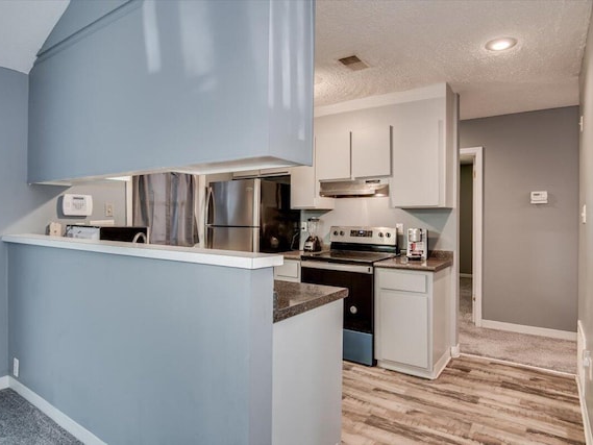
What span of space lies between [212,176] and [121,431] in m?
3.56

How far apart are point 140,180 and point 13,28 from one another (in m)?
1.83

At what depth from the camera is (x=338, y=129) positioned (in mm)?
3926

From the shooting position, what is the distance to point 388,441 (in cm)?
214

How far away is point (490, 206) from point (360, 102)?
2.10 m

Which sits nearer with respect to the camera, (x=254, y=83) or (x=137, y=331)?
(x=254, y=83)

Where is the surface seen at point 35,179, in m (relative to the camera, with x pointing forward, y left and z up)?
(2.53, 1.75, 0.29)

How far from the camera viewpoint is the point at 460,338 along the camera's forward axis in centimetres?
402

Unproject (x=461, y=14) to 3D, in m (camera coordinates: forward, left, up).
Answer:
(2.20, -0.99, 1.25)

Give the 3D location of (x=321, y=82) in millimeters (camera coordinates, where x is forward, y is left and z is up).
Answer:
(3332, -227, 1258)

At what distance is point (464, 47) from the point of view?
2.62 meters

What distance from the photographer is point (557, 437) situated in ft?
7.15

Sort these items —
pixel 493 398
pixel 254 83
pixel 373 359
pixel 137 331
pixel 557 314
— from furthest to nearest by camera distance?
1. pixel 557 314
2. pixel 373 359
3. pixel 493 398
4. pixel 137 331
5. pixel 254 83

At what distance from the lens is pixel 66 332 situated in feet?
7.04

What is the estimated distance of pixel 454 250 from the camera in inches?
139

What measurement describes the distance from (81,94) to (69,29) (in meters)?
0.45

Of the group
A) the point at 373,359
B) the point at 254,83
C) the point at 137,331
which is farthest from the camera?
the point at 373,359

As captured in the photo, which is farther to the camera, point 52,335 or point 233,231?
point 233,231

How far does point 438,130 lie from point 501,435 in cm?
237

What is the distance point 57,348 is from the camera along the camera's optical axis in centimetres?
220

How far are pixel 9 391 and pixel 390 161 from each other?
346 centimetres

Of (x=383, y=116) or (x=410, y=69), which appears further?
(x=383, y=116)

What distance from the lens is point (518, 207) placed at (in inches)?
167
